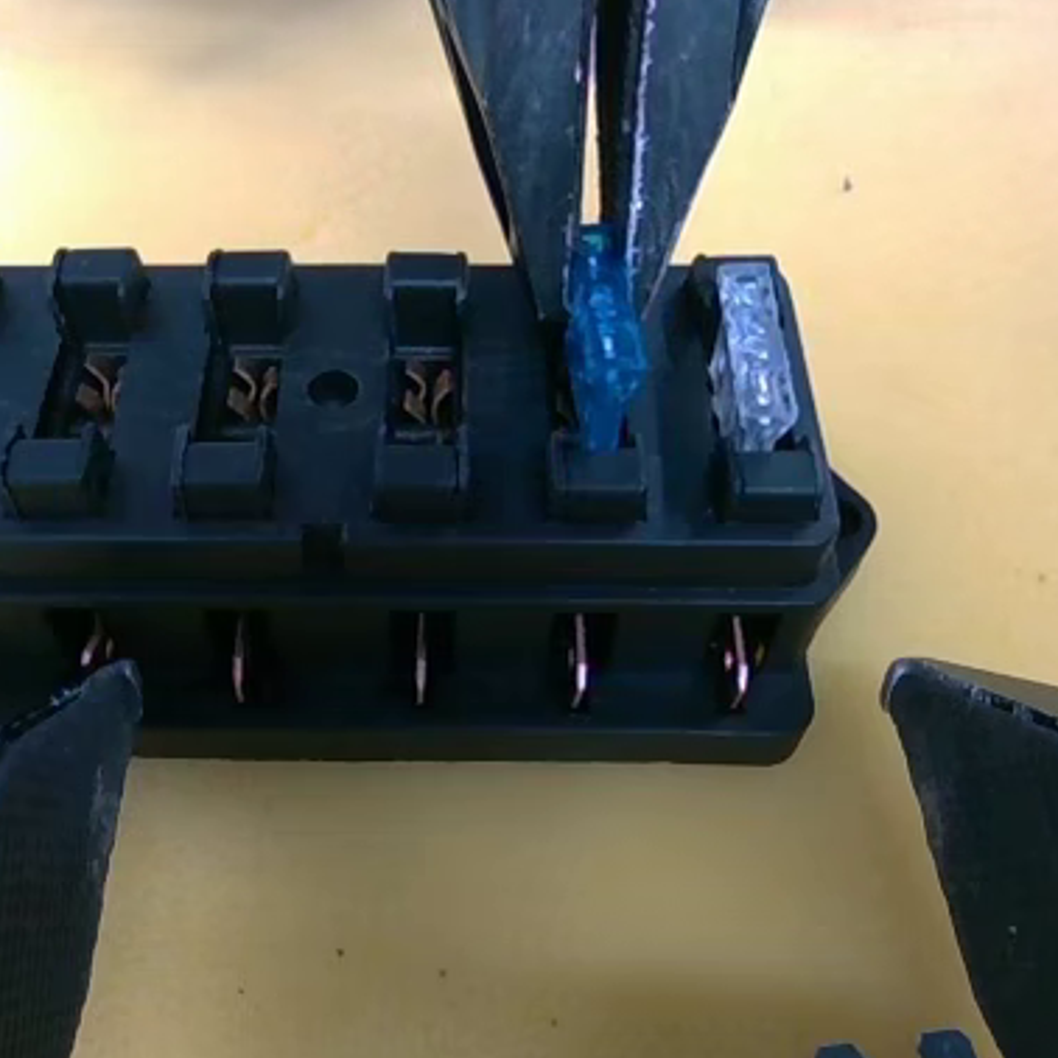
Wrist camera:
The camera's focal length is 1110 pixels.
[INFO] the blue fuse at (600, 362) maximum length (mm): 20
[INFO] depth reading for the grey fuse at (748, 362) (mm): 94
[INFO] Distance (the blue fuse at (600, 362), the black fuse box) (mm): 30
